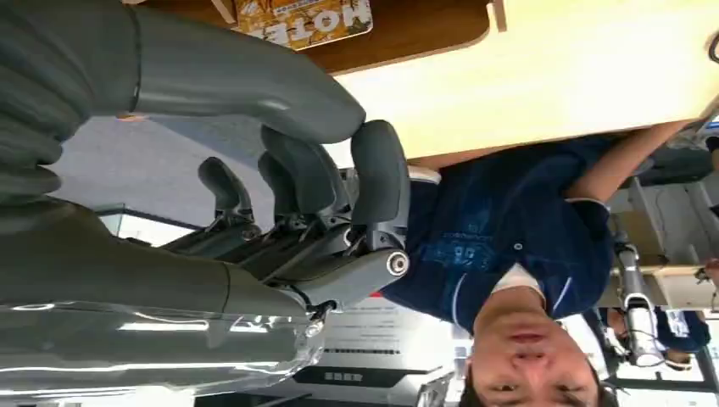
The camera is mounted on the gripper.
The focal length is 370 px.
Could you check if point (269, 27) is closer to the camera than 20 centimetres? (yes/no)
Yes.
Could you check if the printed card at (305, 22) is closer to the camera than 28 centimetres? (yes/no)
Yes.
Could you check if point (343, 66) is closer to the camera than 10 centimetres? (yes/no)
No.
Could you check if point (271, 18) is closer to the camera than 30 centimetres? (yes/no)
Yes.
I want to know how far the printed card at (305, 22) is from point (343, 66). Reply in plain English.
The distance is about 3.0 centimetres.
